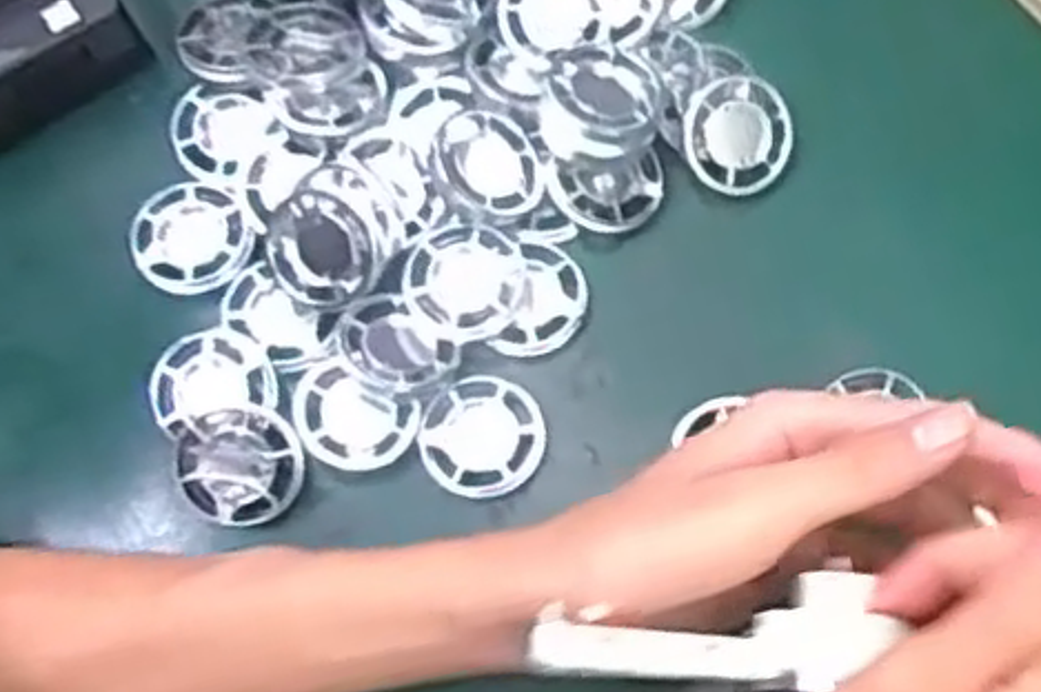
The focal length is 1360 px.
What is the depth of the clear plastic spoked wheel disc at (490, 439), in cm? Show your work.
Endpoints: (416, 439), (548, 439)
True size ≈ 4.4 cm
Size in pixels = 548 − 416 = 132 px
Depth = focal length × true size ÷ size in pixels = 1360 × 4.4 ÷ 132 = 45.3 cm
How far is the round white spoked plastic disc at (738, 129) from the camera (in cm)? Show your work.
Endpoints: (738, 74), (738, 199)
True size ≈ 4.3 cm
Size in pixels = 199 − 74 = 125 px
Depth = focal length × true size ÷ size in pixels = 1360 × 4.3 ÷ 125 = 46.8 cm
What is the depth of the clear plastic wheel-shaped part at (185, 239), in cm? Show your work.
Endpoints: (128, 239), (257, 239)
True size ≈ 4.4 cm
Size in pixels = 257 − 128 = 129 px
Depth = focal length × true size ÷ size in pixels = 1360 × 4.4 ÷ 129 = 46.4 cm
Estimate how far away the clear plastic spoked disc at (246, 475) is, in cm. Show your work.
Endpoints: (174, 467), (307, 467)
True size ≈ 4.2 cm
Size in pixels = 307 − 174 = 133 px
Depth = focal length × true size ÷ size in pixels = 1360 × 4.2 ÷ 133 = 42.9 cm
